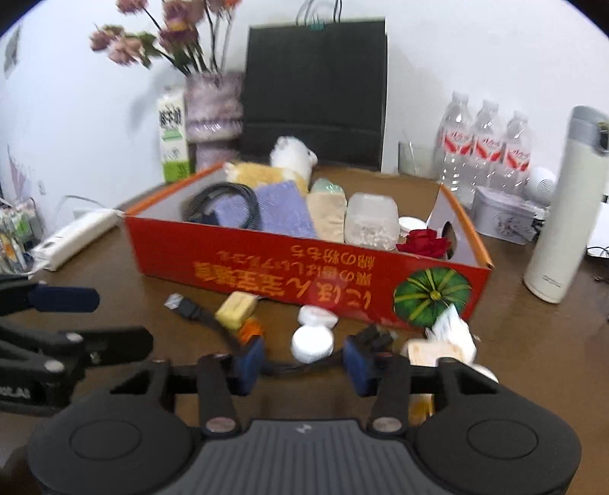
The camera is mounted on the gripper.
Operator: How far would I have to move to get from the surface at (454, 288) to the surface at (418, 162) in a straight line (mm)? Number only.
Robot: 336
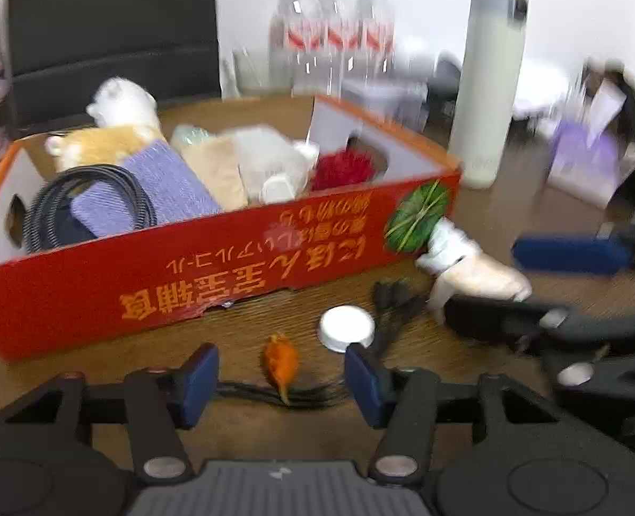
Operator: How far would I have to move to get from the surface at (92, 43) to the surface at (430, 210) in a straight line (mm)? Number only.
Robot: 394
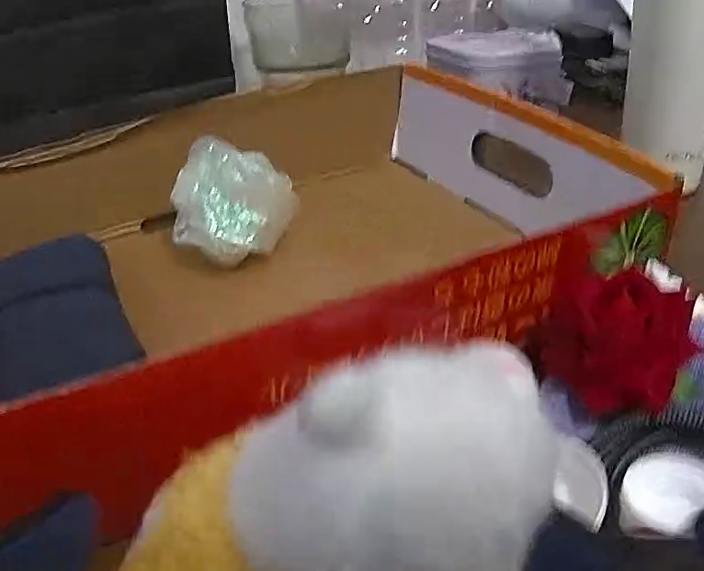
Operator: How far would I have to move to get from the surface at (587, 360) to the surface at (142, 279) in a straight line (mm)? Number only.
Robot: 224
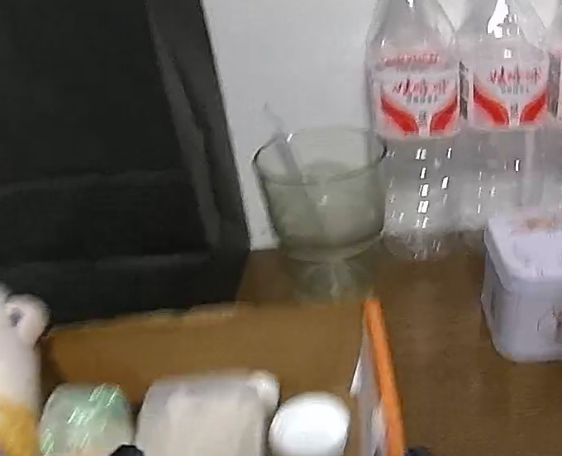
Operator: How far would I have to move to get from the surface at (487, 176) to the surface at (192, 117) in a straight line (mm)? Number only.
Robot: 208
